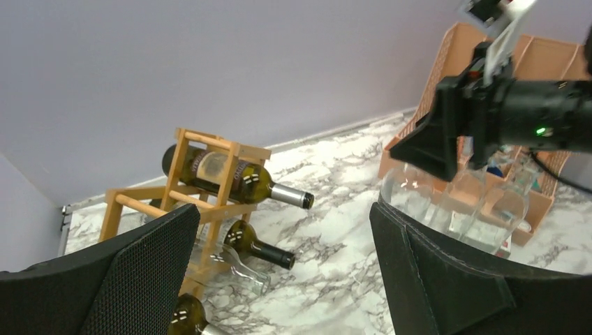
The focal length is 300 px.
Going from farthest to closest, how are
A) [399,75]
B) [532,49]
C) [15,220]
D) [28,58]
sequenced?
[399,75]
[532,49]
[15,220]
[28,58]

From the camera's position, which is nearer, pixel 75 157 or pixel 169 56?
pixel 169 56

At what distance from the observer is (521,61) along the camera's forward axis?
68.1 cm

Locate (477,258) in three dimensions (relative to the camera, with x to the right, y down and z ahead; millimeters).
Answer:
(48, 23, 80)

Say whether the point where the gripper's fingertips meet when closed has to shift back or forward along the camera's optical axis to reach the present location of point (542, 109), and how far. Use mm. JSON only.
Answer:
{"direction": "forward", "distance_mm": 83}

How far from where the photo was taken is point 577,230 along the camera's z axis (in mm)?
616

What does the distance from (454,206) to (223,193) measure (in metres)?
0.373

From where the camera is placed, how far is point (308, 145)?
2.764 ft

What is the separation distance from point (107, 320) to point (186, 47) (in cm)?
62.1

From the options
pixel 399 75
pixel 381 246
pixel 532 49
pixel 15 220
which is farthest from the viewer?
pixel 399 75

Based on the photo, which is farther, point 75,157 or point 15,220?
point 75,157

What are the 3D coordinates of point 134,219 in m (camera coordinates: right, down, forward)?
(-0.356, 0.105, 0.651)

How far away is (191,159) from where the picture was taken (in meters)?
0.543

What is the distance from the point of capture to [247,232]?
20.87 inches

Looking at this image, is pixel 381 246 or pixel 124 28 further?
pixel 124 28

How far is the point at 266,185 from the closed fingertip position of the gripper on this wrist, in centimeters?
37.7

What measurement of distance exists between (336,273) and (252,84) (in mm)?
455

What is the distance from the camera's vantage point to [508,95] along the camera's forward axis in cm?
24.8

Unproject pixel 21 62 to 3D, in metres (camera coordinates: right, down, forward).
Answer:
(-0.479, -0.189, 0.519)

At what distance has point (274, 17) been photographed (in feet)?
2.045

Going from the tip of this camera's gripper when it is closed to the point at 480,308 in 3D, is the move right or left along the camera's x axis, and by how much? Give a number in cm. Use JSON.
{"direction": "right", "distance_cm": 4.6}

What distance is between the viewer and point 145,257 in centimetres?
9.6

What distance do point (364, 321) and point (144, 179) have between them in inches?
24.19

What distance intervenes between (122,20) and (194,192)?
33.2 cm

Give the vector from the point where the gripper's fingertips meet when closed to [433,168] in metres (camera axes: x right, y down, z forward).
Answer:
(0.147, -0.022, 0.163)

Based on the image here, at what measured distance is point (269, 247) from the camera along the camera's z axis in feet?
1.693

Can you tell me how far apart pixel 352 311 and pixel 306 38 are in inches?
22.52
